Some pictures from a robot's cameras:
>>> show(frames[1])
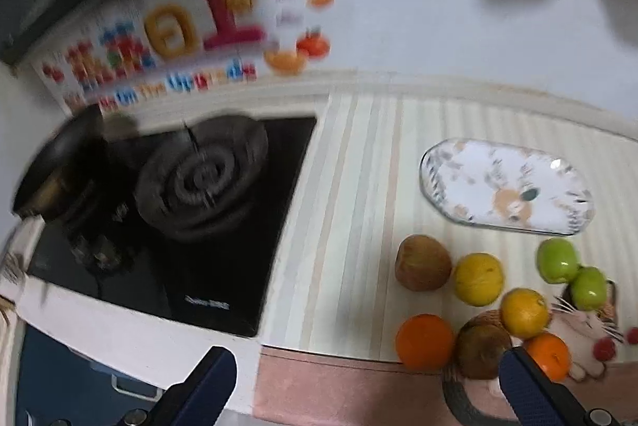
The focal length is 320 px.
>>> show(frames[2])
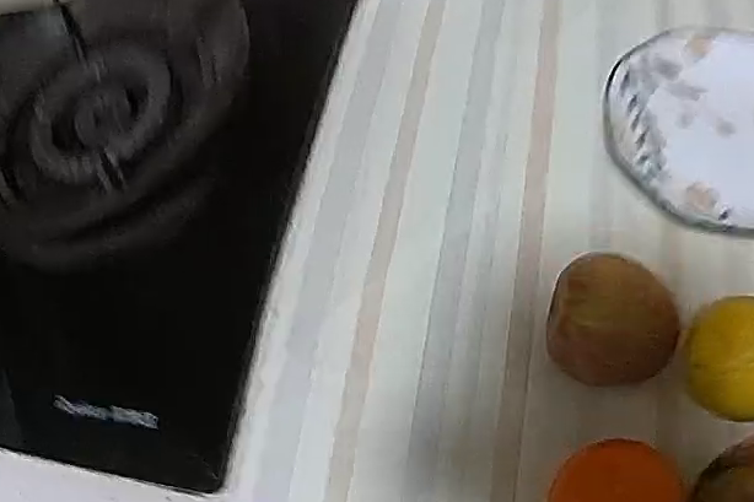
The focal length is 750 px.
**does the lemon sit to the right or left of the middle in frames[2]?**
right

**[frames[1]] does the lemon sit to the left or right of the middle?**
right

